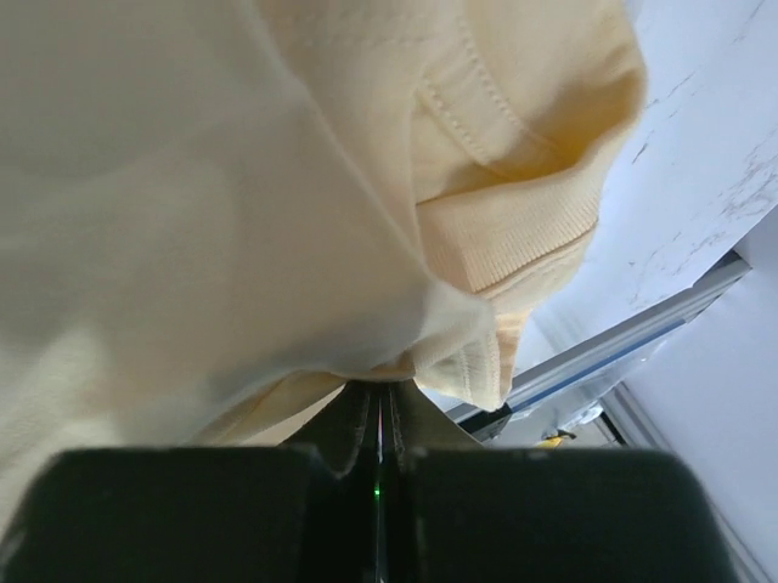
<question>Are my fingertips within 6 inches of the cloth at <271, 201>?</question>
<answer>yes</answer>
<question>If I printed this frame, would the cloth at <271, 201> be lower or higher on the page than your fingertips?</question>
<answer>higher</answer>
